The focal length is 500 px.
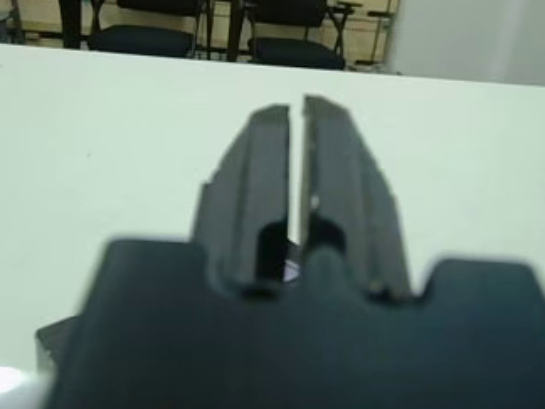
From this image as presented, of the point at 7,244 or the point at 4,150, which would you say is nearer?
the point at 7,244

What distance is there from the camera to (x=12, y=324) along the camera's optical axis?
21.6cm

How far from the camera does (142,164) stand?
0.37 meters

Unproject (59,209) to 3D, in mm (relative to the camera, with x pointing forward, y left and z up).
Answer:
(299, 125, -2)

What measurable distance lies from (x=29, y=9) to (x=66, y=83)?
286.6 cm

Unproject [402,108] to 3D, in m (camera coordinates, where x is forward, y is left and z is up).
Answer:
(0.569, -0.153, 0.113)

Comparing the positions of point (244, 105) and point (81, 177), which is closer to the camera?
point (81, 177)

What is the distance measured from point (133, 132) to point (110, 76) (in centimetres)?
16.3

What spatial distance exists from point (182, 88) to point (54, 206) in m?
0.28

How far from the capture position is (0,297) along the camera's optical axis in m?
0.23

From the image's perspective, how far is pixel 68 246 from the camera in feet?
0.88

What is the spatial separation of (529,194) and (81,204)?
333mm

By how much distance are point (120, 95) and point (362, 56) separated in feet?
10.65

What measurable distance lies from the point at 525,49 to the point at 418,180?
3.23 meters

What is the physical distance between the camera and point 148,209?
312 mm

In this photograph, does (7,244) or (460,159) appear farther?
(460,159)

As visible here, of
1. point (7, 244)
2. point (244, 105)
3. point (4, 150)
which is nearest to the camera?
point (7, 244)

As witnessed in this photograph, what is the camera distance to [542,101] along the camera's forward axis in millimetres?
665

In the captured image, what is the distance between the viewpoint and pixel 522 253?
0.31m

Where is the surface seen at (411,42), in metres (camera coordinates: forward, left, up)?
(3.136, -0.910, 1.058)

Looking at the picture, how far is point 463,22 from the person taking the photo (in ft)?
9.97

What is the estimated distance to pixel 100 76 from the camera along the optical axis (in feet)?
1.77

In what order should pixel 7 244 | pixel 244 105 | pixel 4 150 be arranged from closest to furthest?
pixel 7 244
pixel 4 150
pixel 244 105
